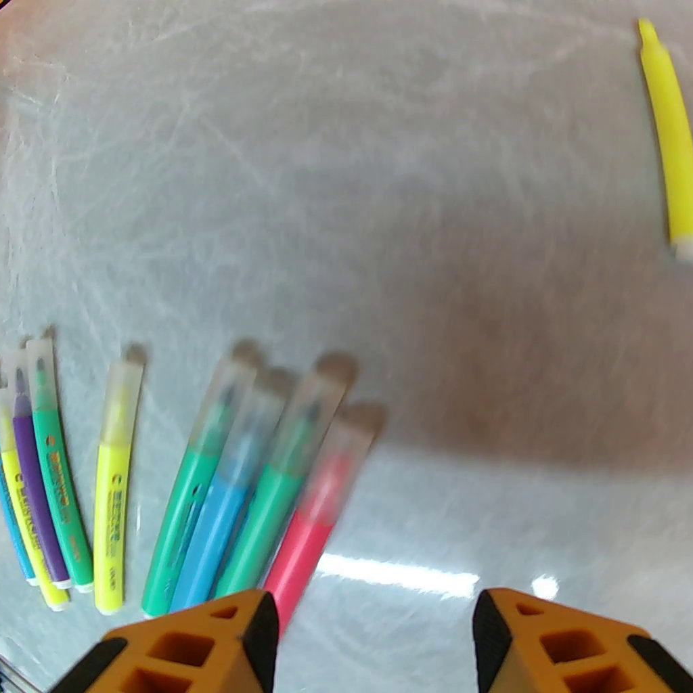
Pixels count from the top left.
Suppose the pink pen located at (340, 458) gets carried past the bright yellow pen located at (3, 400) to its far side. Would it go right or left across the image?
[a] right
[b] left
[b]
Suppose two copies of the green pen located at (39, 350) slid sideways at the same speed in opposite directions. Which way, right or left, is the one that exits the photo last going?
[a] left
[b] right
[b]
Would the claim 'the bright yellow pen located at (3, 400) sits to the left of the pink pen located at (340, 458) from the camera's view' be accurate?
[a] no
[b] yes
[b]
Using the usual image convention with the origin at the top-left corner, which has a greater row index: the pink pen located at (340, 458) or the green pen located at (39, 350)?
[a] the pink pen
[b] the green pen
[a]
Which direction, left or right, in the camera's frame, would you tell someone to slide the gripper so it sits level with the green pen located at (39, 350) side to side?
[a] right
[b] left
[b]
